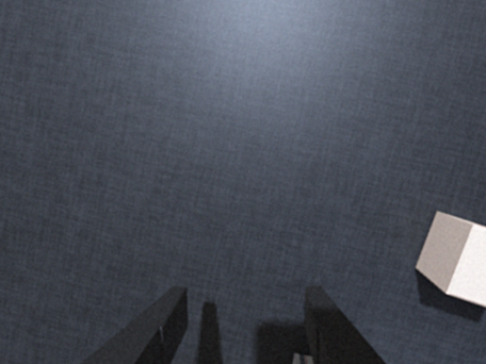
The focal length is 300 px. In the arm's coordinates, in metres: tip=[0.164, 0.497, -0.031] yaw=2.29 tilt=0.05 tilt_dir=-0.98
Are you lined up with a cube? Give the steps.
Cube: at (480, 263)
Spot straight below the gripper: (255, 268)
Error right in the image ≈ 0.102 m
Error up in the image ≈ 0.017 m
Image right, in the arm's axes = (cos(yaw), sin(yaw)) = (cos(2.29), sin(2.29)) = (-0.659, 0.752)
Image up, in the arm's axes = (-sin(yaw), cos(yaw)) = (-0.752, -0.659)
Move = error right × image right + error up × image up = 0.102 × (-0.659, 0.752) + 0.017 × (-0.752, -0.659) = (-0.080, 0.066) m
Target = tip + move = (0.164, 0.497) + (-0.080, 0.066) = (0.084, 0.563) m
Distance to move = √((-0.080)² + 0.066²) = 0.104 m
Lined up (within 0.02 m)? 0.104 ≥ 0.02, so no
